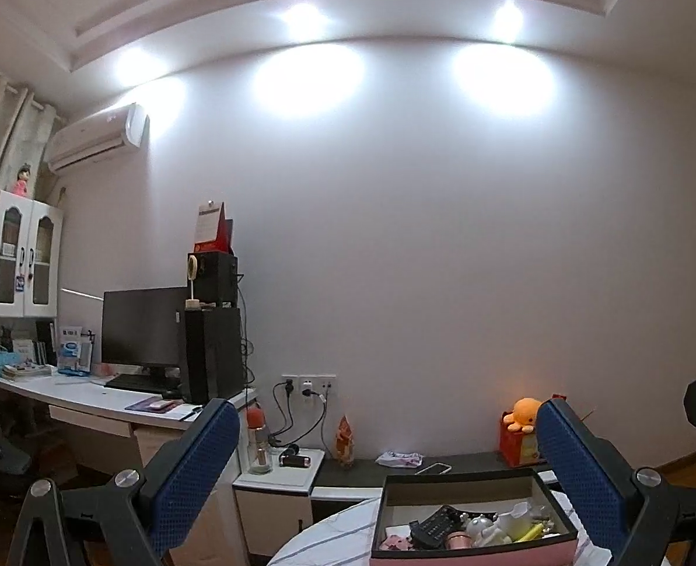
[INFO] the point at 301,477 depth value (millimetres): 1225
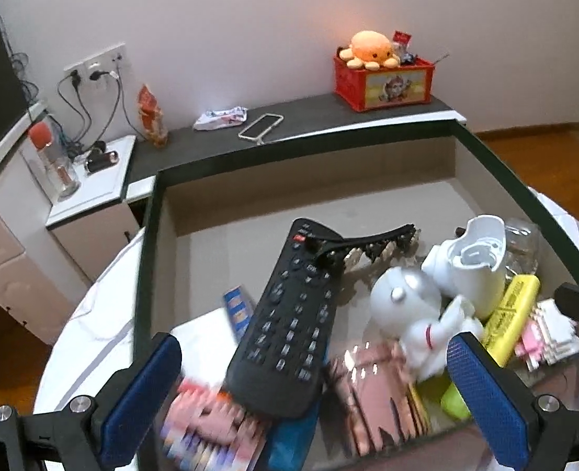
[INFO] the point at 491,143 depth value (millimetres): 1563
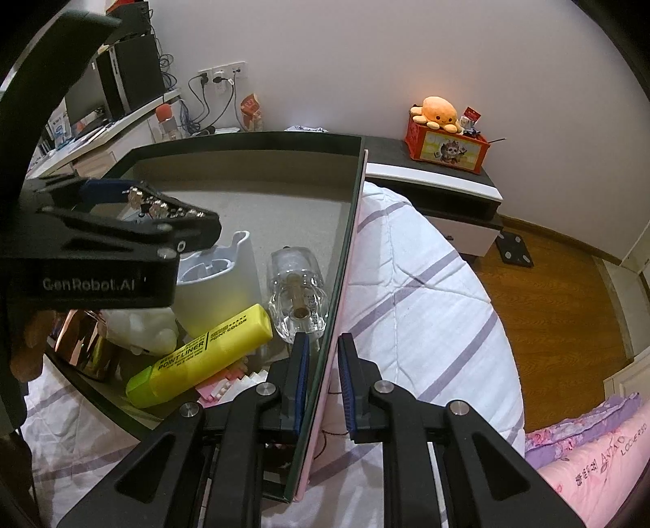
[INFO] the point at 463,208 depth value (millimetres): 863
